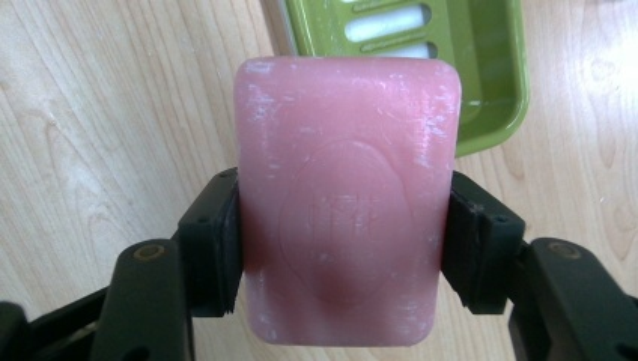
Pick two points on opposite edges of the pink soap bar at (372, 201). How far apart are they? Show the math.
True span ~ 4.3 cm
Endpoints: (241, 200), (447, 203)
Span in pixels = sqrt((447 - 241)**2 + (203 - 200)**2) = 206 px
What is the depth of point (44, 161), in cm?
15.0
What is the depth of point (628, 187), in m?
0.190
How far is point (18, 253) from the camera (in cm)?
15.8
